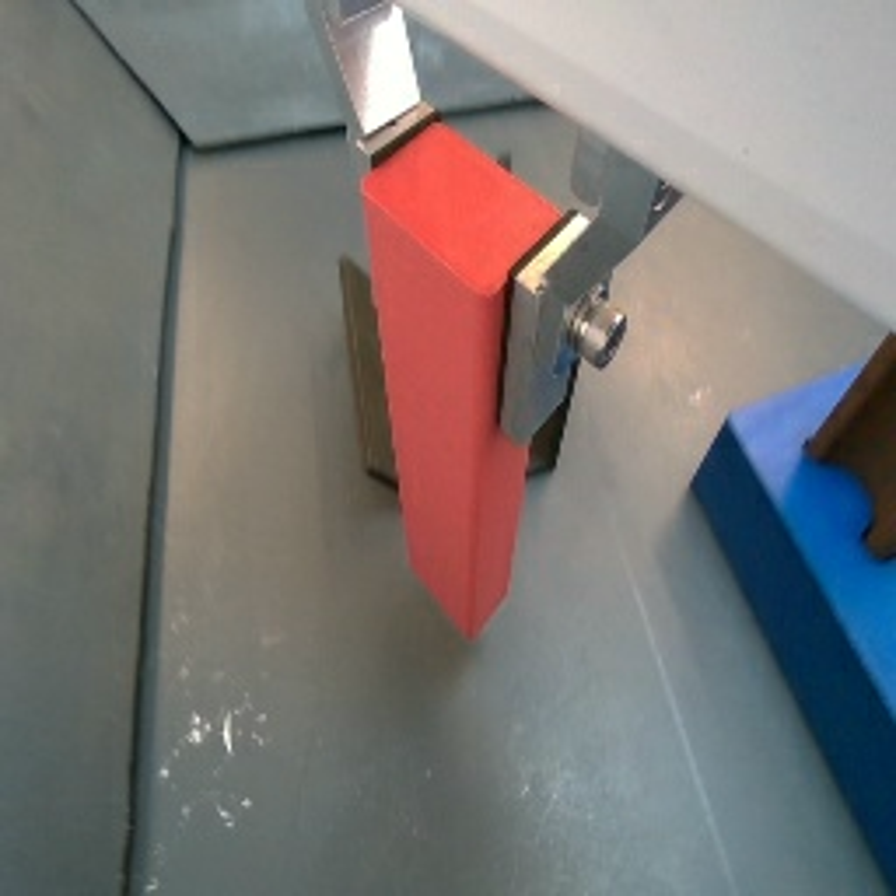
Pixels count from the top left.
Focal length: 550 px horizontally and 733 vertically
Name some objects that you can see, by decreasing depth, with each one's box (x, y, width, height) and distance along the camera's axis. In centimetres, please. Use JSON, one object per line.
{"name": "brown plastic part", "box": [340, 256, 234, 230], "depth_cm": 32.1}
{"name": "blue block", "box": [693, 368, 203, 521], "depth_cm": 24.1}
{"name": "brown plastic part", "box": [805, 332, 91, 228], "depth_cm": 23.9}

